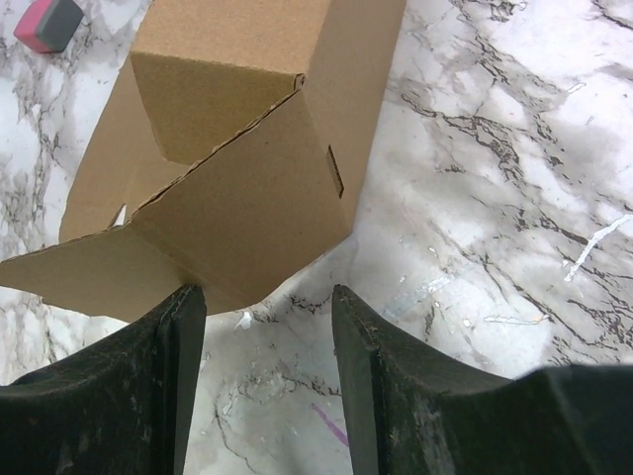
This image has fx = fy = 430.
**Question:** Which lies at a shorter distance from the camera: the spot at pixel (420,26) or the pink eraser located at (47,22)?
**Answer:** spot at pixel (420,26)

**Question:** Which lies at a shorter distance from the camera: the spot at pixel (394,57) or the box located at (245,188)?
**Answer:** box located at (245,188)

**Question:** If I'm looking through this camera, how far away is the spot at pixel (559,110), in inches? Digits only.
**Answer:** 7.0

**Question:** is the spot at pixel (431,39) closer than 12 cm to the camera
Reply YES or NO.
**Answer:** NO.

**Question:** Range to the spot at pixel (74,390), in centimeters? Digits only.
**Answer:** 5.9

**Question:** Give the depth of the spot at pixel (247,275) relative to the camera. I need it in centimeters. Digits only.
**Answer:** 14.9

